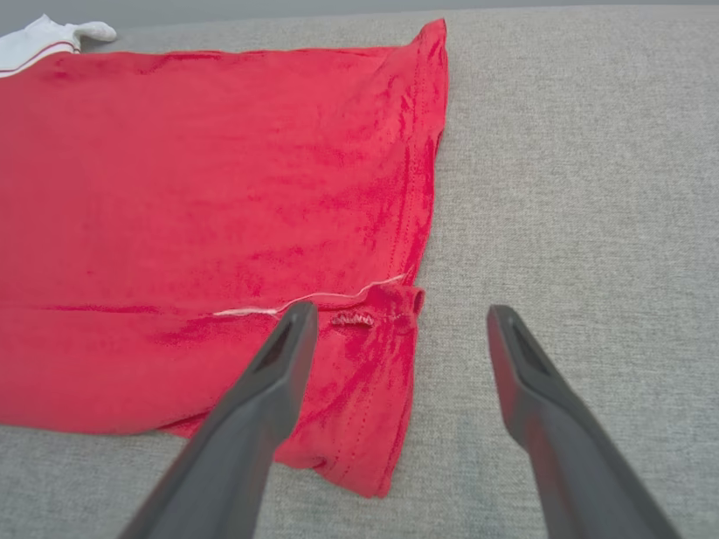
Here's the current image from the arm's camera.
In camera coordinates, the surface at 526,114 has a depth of 22.5 cm.
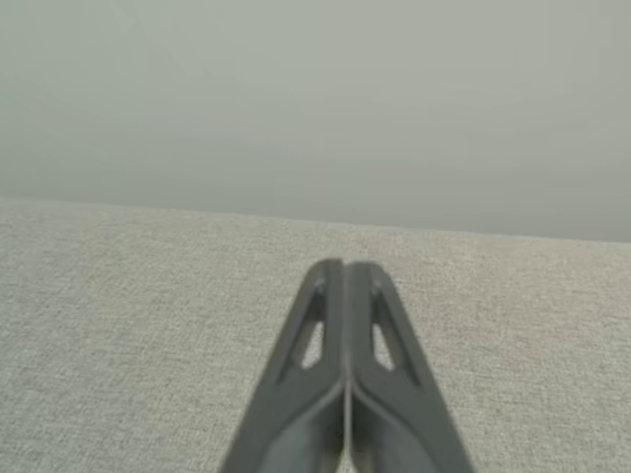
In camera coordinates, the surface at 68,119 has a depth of 61.2 cm.
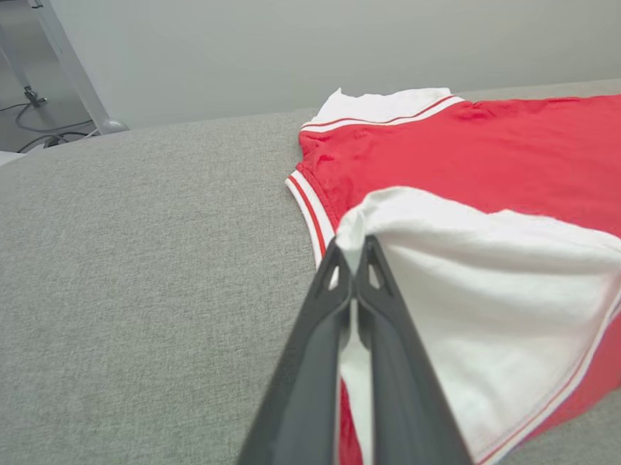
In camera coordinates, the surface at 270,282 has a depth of 20.1 cm.
